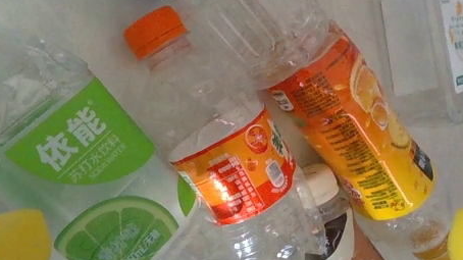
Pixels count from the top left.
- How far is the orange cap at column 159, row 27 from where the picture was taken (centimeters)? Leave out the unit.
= 20
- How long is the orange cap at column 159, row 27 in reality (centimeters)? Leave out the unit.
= 3
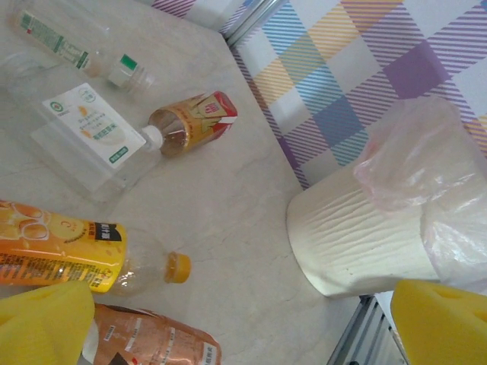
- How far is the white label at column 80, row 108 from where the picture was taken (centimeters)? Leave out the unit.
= 29
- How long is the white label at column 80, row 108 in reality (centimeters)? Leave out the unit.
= 9
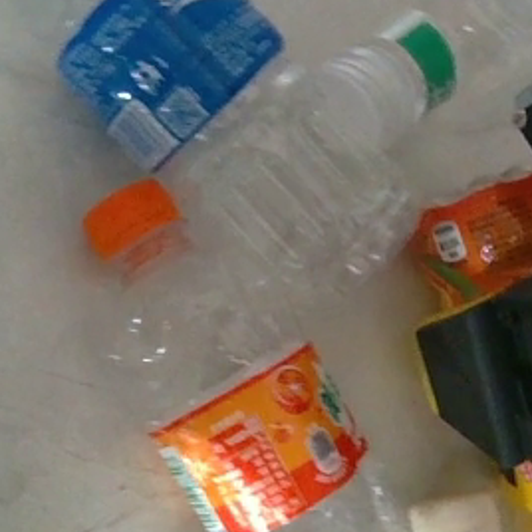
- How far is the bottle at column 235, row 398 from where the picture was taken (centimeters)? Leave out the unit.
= 23
